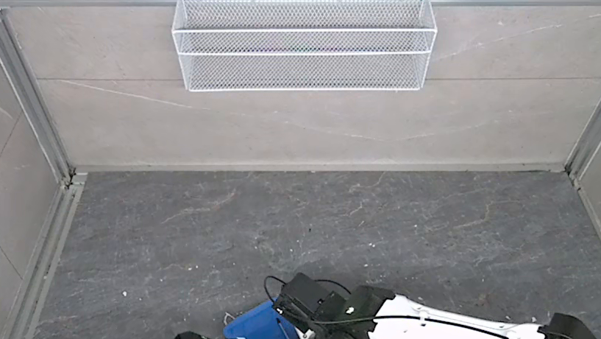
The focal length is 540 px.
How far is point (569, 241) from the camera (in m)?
1.115
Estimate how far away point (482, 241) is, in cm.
111.1
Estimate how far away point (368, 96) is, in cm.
114.7
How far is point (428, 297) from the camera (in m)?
1.026
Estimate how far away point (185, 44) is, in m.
0.908
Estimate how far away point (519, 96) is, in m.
1.130
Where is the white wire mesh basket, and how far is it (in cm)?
(374, 48), 95.9 cm
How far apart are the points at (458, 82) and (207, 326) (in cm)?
69.6
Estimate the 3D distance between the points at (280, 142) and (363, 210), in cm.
24.4
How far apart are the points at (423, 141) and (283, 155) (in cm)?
32.0
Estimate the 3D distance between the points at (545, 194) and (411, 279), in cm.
40.1
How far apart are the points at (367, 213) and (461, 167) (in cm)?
27.6
